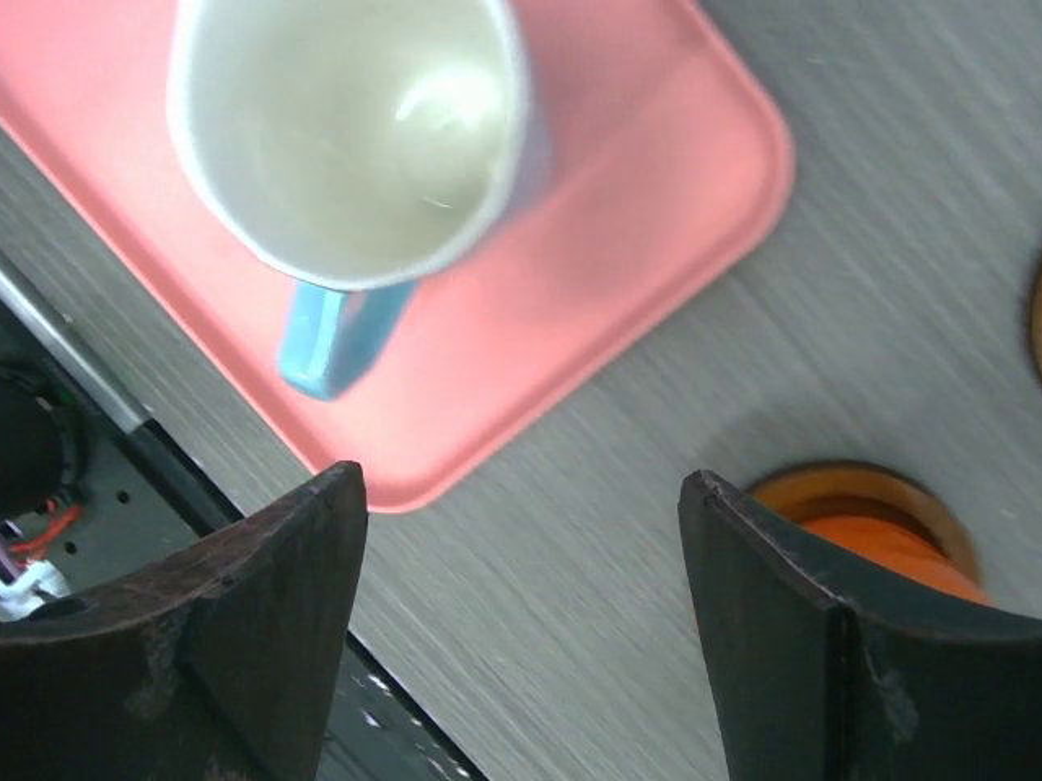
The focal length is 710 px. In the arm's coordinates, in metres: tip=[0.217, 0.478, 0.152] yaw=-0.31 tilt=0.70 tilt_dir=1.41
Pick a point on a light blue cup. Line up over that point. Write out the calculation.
Light blue cup: at (302, 150)
Spot straight below the gripper: (566, 389)
Gap right in the image ≈ -0.066 m
Gap up in the image ≈ 0.077 m
Image right, in the arm's axes = (cos(yaw), sin(yaw)) = (cos(-0.31), sin(-0.31)) = (0.952, -0.305)
Image up, in the arm's axes = (-sin(yaw), cos(yaw)) = (0.305, 0.952)
Move = gap right × image right + gap up × image up = -0.066 × (0.952, -0.305) + 0.077 × (0.305, 0.952) = (-0.039, 0.093) m
Goal = tip + move = (0.217, 0.478) + (-0.039, 0.093) = (0.178, 0.571) m
Length of the move = √((-0.039)² + 0.093²) = 0.101 m
Already lined up (within 0.02 m)? 0.101 ≥ 0.02, so no
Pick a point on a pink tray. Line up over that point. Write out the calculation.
Pink tray: at (666, 202)
Spot straight below the gripper: (566, 389)
Gap right in the image ≈ 0.036 m
Gap up in the image ≈ 0.069 m
Image right, in the arm's axes = (cos(yaw), sin(yaw)) = (cos(-0.31), sin(-0.31)) = (0.952, -0.305)
Image up, in the arm's axes = (-sin(yaw), cos(yaw)) = (0.305, 0.952)
Move = gap right × image right + gap up × image up = 0.036 × (0.952, -0.305) + 0.069 × (0.305, 0.952) = (0.055, 0.055) m
Goal = tip + move = (0.217, 0.478) + (0.055, 0.055) = (0.272, 0.533) m
Length of the move = √(0.055² + 0.055²) = 0.078 m
Already lined up (within 0.02 m)? 0.078 ≥ 0.02, so no
